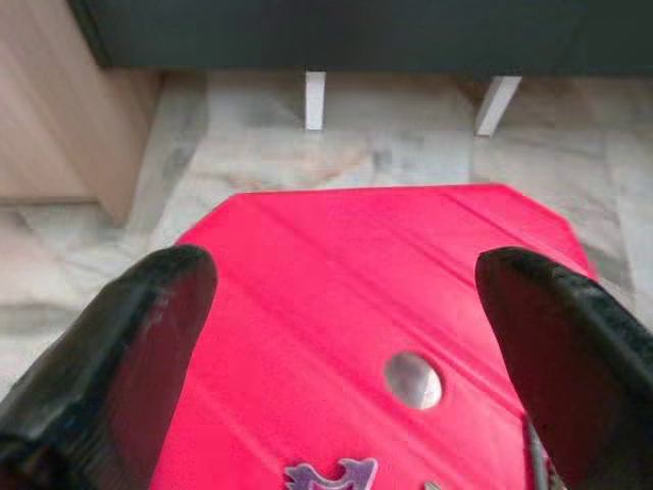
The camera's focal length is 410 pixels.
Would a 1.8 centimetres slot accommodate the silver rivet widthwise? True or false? false
